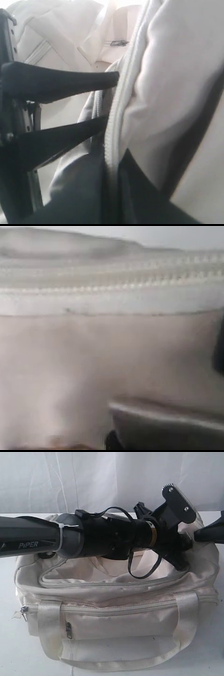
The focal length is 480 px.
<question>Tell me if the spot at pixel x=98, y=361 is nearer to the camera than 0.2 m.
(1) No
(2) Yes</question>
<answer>(2)</answer>
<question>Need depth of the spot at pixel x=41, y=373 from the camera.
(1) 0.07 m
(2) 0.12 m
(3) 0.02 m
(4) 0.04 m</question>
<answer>(2)</answer>
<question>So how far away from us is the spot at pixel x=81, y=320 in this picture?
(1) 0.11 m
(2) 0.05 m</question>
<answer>(1)</answer>
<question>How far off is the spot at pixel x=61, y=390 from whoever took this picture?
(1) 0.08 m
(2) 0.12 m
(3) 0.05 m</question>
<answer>(2)</answer>
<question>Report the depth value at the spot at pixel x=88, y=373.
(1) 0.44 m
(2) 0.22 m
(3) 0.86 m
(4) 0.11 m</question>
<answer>(4)</answer>
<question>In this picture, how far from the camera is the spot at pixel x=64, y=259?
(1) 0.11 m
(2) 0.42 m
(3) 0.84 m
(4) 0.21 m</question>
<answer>(1)</answer>
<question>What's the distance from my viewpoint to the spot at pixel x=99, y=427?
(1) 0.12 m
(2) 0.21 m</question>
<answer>(1)</answer>
